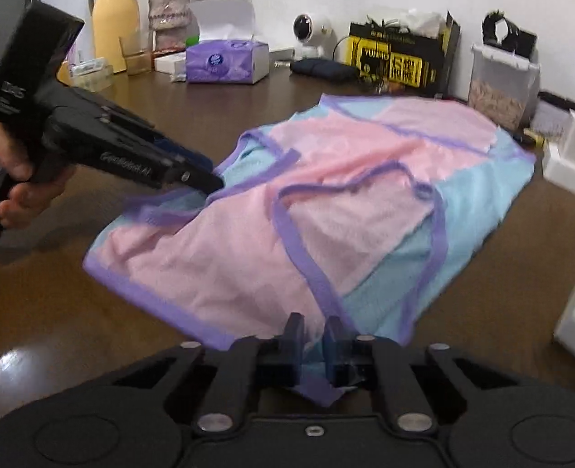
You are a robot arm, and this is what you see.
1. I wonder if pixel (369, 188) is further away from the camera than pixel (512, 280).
yes
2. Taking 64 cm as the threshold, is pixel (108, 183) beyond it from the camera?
no
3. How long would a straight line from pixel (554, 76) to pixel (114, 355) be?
70.4 cm
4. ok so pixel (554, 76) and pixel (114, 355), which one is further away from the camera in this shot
pixel (554, 76)
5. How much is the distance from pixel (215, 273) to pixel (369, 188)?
15.1 cm
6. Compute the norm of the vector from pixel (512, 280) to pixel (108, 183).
36.7 cm
